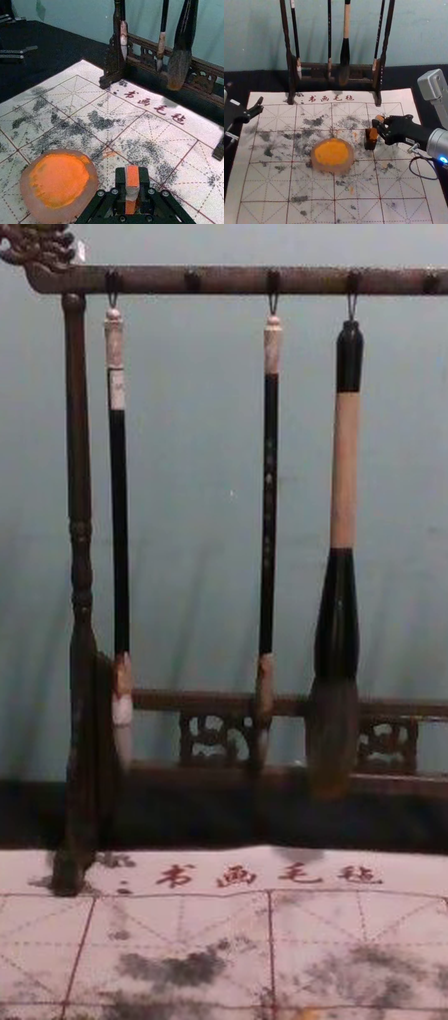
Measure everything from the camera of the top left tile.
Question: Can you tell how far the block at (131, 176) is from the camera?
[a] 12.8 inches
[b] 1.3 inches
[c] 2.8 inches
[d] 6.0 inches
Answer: [d] 6.0 inches

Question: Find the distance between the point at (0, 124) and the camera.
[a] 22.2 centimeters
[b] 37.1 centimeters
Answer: [b] 37.1 centimeters

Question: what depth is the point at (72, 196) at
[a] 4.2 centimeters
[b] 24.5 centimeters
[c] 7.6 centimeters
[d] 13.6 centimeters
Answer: [b] 24.5 centimeters

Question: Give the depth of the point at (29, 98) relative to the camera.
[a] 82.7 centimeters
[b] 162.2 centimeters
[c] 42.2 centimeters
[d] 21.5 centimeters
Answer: [c] 42.2 centimeters

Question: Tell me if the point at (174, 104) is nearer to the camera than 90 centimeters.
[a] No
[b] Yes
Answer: [b] Yes

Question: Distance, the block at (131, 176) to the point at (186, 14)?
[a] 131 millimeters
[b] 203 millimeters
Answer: [b] 203 millimeters

